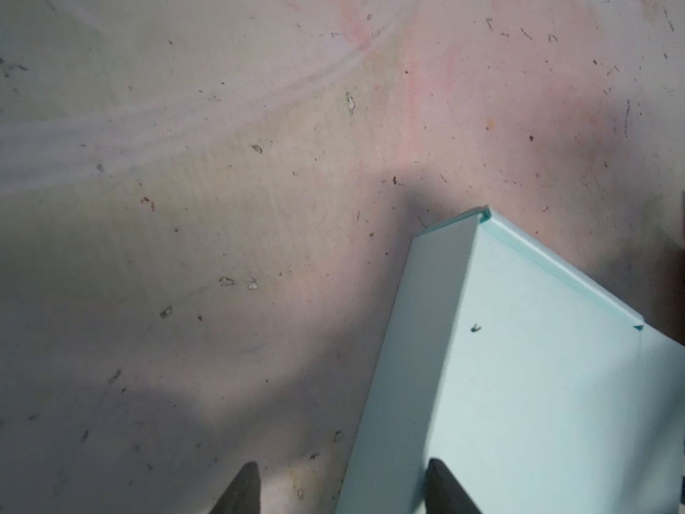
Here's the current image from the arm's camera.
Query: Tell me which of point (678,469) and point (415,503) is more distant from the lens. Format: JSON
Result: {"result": "point (678,469)"}
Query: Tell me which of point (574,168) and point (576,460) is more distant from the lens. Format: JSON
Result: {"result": "point (574,168)"}
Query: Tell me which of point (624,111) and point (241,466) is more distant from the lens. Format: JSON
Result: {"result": "point (624,111)"}
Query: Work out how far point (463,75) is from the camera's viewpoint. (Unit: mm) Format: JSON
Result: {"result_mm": 183}
